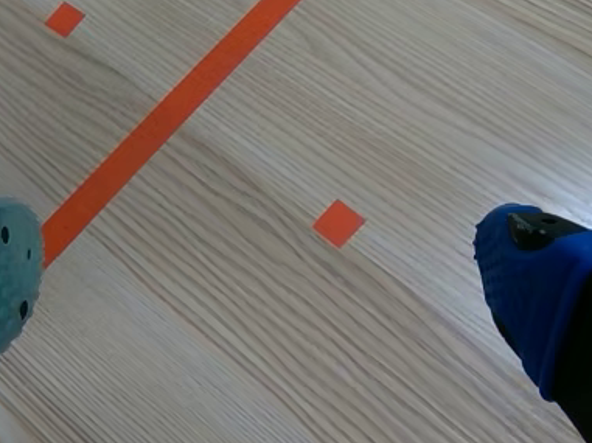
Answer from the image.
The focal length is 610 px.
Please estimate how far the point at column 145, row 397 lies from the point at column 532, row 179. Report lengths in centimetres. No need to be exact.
22 centimetres
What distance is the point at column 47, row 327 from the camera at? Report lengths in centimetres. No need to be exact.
32 centimetres
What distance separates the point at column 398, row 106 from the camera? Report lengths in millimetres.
334 millimetres
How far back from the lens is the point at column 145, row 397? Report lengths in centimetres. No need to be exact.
30 centimetres
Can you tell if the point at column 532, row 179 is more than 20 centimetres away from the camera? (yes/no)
Yes
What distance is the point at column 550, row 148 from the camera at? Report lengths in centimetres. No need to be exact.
32 centimetres
